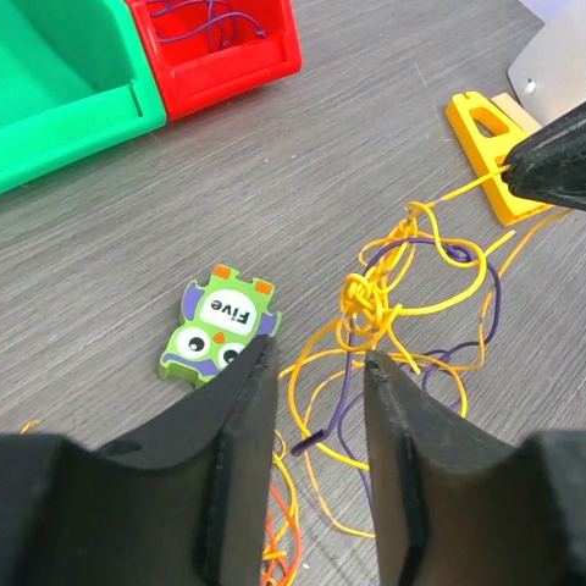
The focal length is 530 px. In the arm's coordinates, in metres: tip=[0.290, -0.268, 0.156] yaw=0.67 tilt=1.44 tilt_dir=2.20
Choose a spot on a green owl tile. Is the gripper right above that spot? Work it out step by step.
Green owl tile: pixel (220, 327)
Spot straight below the gripper: (244, 478)
Error right in the picture ≈ -0.022 m
Error up in the picture ≈ 0.072 m
Picture right, in the arm's axes = (cos(yaw), sin(yaw)) = (cos(0.67), sin(0.67)) = (0.784, 0.621)
Picture up, in the arm's axes = (-sin(yaw), cos(yaw)) = (-0.621, 0.784)
Move = error right * picture right + error up * picture up = -0.022 * (0.784, 0.621) + 0.072 * (-0.621, 0.784) = (-0.062, 0.043) m
New position = tip + move = (0.290, -0.268) + (-0.062, 0.043) = (0.228, -0.225) m
Distance to move = sqrt((-0.062)^2 + 0.043^2) = 0.075 m
Lined up (within 0.02 m)? 0.075 >= 0.02, so no
